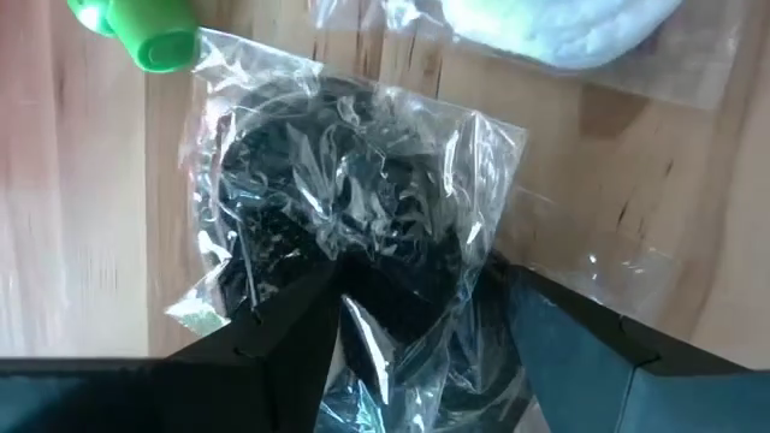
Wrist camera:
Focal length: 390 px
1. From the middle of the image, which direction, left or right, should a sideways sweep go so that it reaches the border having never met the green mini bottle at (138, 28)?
right
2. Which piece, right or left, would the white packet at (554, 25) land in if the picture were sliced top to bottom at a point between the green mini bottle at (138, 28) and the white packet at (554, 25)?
right
